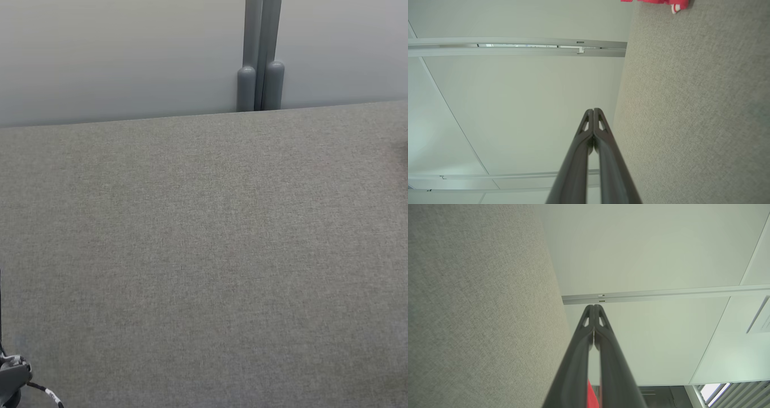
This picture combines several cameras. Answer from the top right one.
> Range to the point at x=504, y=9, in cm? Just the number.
57.4
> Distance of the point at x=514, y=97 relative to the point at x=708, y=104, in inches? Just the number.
32.9
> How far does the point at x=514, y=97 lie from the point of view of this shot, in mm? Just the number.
777
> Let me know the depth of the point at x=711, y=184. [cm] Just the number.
13.3
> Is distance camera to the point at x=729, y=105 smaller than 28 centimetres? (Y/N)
Y.
